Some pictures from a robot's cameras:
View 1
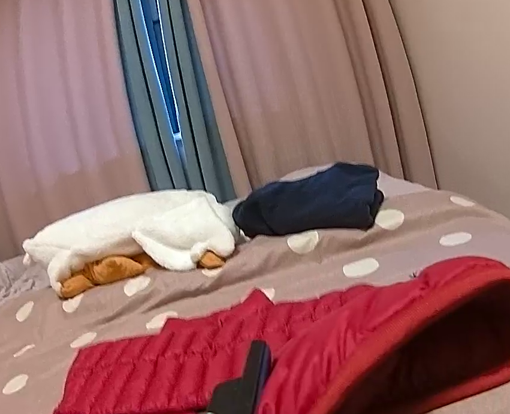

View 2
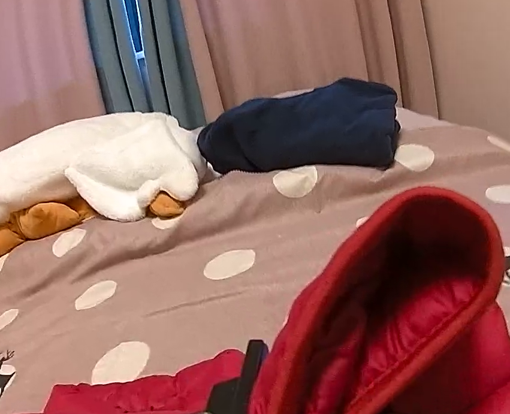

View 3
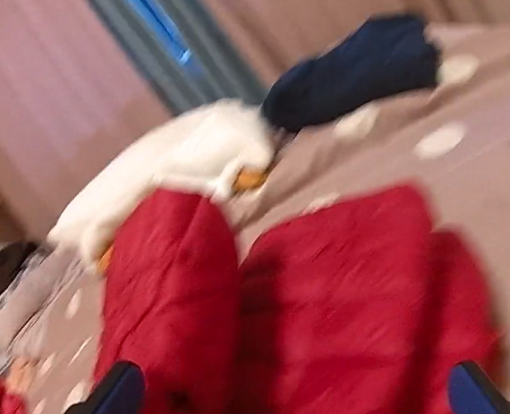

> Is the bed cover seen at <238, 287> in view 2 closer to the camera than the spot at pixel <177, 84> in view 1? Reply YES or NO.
YES
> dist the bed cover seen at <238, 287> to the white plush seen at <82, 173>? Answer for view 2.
0.39 m
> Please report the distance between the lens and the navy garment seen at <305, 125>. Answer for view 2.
0.56 m
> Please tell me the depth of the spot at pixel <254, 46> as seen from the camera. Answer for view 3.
1.25 m
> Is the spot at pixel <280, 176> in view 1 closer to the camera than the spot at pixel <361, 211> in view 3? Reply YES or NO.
NO
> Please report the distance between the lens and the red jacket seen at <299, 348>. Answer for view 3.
0.19 m
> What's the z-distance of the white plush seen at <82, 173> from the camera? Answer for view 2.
0.60 m
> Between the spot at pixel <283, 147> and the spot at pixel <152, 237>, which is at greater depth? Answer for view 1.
the spot at pixel <283, 147>
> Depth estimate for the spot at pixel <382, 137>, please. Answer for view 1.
1.55 m
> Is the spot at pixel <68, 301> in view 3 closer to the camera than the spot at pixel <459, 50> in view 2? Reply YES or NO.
YES
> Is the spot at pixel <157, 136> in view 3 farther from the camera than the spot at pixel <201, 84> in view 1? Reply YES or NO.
NO
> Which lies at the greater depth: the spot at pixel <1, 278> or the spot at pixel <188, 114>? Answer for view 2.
the spot at pixel <188, 114>
